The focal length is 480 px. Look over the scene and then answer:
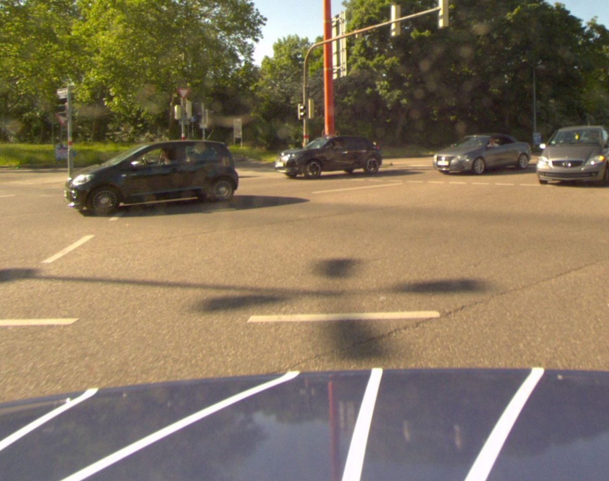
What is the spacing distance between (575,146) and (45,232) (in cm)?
1260

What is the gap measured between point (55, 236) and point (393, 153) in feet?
40.8

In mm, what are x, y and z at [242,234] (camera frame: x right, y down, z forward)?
(-960, -140, 8290)

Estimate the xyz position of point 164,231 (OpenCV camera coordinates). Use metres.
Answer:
(-2.34, -0.22, 8.90)

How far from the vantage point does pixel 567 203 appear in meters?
9.51

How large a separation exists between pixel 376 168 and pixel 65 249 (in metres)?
12.0

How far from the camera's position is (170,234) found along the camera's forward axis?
28.2 ft

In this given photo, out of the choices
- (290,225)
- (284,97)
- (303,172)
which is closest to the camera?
(290,225)

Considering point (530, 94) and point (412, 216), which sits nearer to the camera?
point (412, 216)

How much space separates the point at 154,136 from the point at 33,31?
17.0 meters

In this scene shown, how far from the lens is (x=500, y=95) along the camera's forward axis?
3171 centimetres

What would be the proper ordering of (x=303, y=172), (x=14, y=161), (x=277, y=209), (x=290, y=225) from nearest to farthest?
(x=290, y=225) < (x=277, y=209) < (x=303, y=172) < (x=14, y=161)

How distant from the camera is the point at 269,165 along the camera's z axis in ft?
83.8

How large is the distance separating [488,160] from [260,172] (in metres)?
9.74

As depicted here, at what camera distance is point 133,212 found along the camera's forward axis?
37.0 ft

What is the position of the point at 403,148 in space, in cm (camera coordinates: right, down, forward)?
(665, -594, 3038)

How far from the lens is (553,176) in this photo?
1221cm

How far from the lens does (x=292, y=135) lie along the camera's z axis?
3269 centimetres

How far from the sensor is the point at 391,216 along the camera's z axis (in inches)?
357

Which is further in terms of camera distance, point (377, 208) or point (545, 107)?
point (545, 107)

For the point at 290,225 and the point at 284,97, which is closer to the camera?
the point at 290,225

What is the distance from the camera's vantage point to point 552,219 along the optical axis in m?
7.99

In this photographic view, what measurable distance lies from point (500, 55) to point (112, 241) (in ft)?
102
